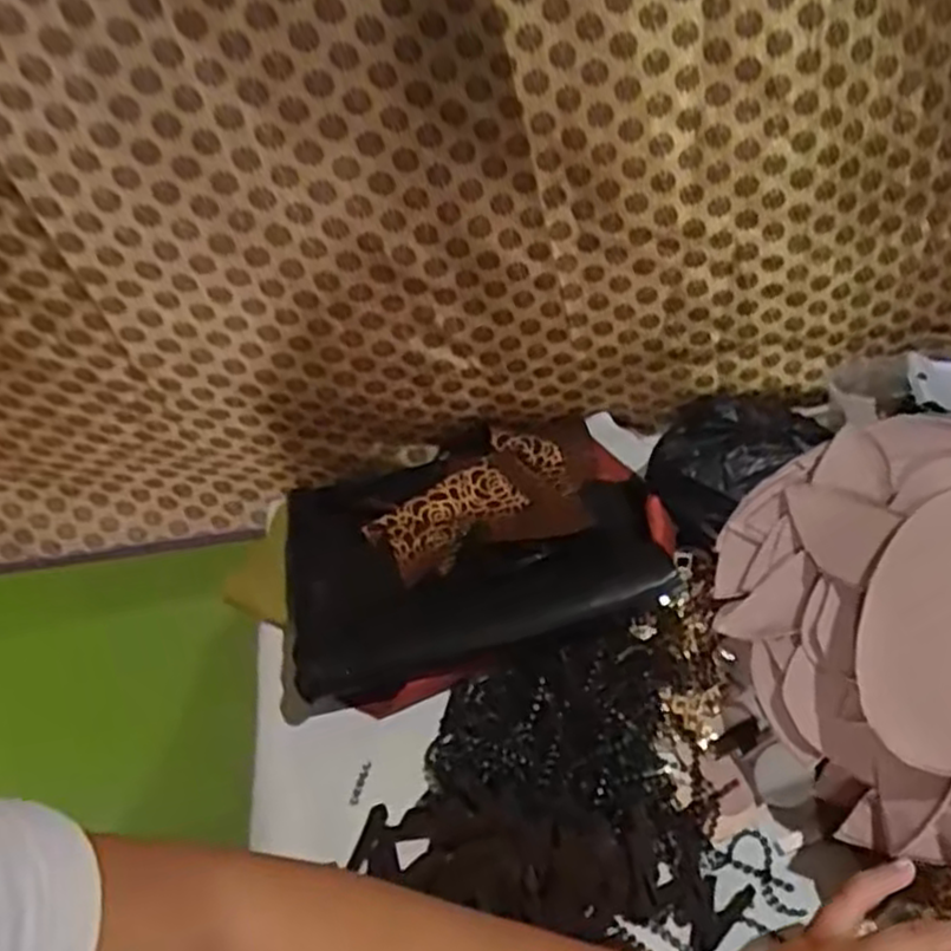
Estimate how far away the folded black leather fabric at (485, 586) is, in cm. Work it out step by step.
Endpoints: (287, 621), (661, 546)
Real span ≈ 26.9 cm
Apparent span = √((661 - 287)² + (621 - 546)²) = 381 px
Focal length ≈ 860 px
Distance from the camera = focal length × real span / apparent span = 860 × 26.9 / 381 = 60.7 cm
